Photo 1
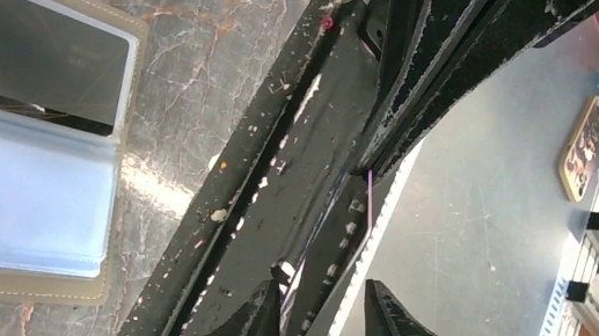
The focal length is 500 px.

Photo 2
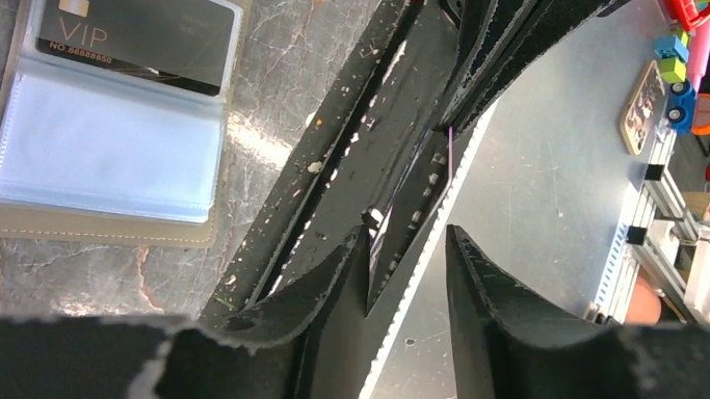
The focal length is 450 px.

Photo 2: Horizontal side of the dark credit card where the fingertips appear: right
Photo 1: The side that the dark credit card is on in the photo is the left.
